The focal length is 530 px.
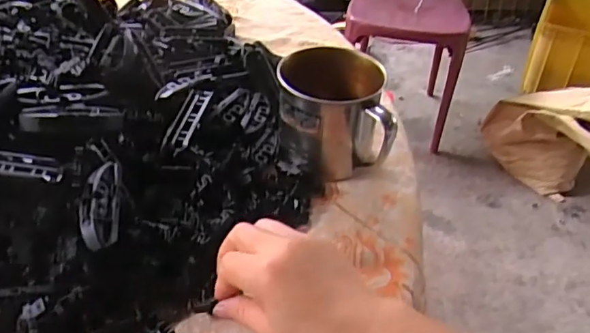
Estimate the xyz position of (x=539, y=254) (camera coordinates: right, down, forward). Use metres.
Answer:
(0.544, 0.196, 1.184)

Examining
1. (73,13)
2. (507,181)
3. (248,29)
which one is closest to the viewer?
(73,13)

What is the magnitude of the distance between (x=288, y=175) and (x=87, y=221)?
0.18 m

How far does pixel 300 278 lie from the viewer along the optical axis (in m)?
0.32

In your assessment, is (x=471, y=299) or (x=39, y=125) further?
(x=471, y=299)

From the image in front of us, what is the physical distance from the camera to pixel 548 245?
3.907ft

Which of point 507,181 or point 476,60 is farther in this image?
point 476,60

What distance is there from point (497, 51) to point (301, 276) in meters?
1.51

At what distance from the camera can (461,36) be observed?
4.148 feet

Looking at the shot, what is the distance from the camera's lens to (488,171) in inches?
53.16

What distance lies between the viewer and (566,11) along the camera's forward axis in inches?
56.77

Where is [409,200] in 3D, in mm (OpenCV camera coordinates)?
(99, 30, 461)

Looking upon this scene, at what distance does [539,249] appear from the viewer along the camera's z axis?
1.19 m

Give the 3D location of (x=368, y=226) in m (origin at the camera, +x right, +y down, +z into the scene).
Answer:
(0.061, 0.049, 0.438)

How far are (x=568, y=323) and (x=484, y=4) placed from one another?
107.5cm

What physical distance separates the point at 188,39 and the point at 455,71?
3.013 feet

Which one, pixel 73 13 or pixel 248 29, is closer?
pixel 73 13

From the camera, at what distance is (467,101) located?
1.55m

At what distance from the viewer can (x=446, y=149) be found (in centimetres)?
145.3

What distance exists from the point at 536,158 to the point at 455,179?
0.693ft

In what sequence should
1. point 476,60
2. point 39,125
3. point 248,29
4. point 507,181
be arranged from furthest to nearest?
point 476,60 → point 507,181 → point 248,29 → point 39,125

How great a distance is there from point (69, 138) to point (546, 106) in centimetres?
110.0

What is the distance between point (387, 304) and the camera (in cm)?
31.8
